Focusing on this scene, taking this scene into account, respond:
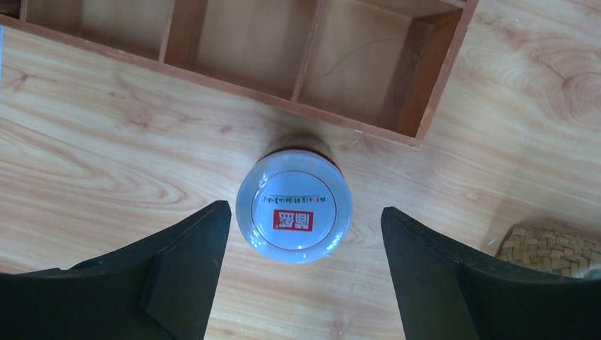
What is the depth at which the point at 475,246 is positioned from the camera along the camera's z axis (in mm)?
266

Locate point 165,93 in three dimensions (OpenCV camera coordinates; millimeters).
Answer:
(-110, -63, 238)

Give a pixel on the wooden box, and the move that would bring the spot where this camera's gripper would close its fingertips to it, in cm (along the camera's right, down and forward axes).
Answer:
[426,71], offset (8.5, -9.0, 6.3)

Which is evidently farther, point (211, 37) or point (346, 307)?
point (346, 307)

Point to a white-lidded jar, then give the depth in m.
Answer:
(294, 215), 0.158 m

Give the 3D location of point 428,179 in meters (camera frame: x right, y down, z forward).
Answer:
(0.101, 0.005, 0.253)

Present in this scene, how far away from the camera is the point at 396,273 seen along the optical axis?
4.92 inches

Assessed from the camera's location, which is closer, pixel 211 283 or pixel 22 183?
pixel 211 283

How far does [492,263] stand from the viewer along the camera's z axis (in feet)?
0.268

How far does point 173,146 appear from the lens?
0.247 metres

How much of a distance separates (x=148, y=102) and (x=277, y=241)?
162mm

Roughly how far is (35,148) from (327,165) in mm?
252

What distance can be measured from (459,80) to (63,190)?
336 millimetres

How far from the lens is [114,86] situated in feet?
0.775

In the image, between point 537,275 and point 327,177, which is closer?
point 537,275

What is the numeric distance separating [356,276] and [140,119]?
0.738 feet

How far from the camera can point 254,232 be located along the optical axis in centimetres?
16.1

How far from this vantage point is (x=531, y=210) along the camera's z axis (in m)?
0.258

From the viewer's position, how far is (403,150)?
0.247 metres
